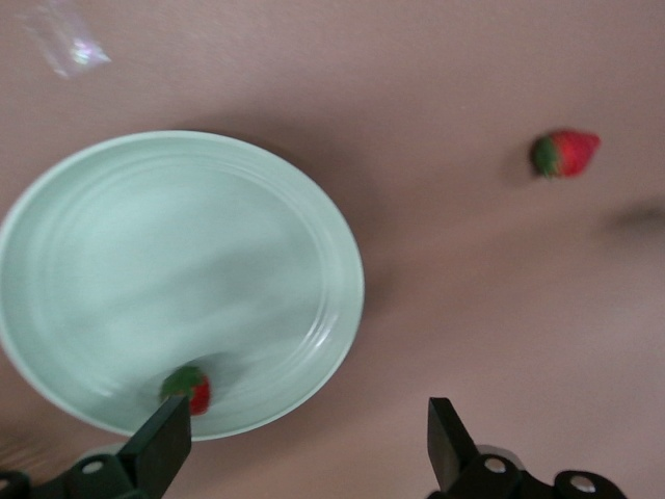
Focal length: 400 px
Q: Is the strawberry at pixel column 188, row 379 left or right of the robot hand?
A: left
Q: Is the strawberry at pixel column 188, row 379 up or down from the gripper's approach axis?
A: down
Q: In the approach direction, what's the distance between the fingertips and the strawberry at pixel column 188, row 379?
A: roughly 91 millimeters
